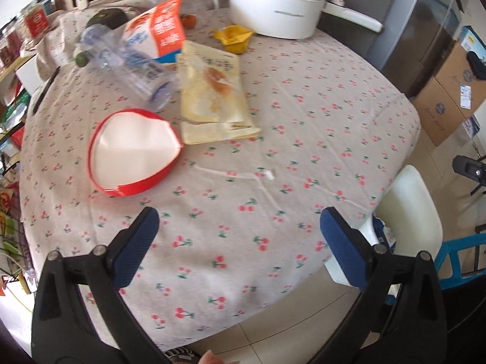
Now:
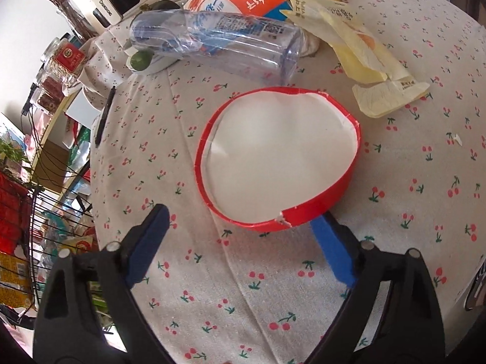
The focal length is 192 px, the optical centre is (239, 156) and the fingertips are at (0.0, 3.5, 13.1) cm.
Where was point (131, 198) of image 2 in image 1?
[49, 161]
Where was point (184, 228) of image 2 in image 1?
[74, 185]
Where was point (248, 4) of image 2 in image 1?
[162, 41]
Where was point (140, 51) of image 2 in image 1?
[83, 53]
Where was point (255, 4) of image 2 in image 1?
[167, 43]
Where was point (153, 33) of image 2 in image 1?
[96, 41]
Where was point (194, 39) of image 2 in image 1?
[121, 56]
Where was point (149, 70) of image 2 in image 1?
[86, 67]
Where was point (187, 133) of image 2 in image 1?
[92, 125]
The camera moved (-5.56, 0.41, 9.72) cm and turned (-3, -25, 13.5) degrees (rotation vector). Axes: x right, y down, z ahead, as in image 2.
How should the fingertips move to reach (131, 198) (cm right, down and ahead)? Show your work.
Same point in image 1: (49, 161)
Lens distortion: too large to triangulate
Depth ~ 17.7 cm
Right of the camera ~ -11.4 cm
Down from the camera ~ 4.4 cm
From the fingertips = (right, down, depth) - fingertips = (-11.4, 4.4, 17.7) - (0.0, 3.5, 13.1) = (-11.4, 0.9, 4.6) cm
Would closing now pinch that exact spot? no
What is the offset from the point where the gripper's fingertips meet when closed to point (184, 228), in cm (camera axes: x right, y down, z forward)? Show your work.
Same point in image 1: (74, 185)
Lens distortion: too large to triangulate
Depth ~ 13.8 cm
Right of the camera ~ -4.3 cm
Down from the camera ~ 5.6 cm
From the fingertips = (right, down, depth) - fingertips = (-4.3, 5.6, 13.8) - (0.0, 3.5, 13.1) = (-4.3, 2.1, 0.7) cm
Would closing now pinch that exact spot? no
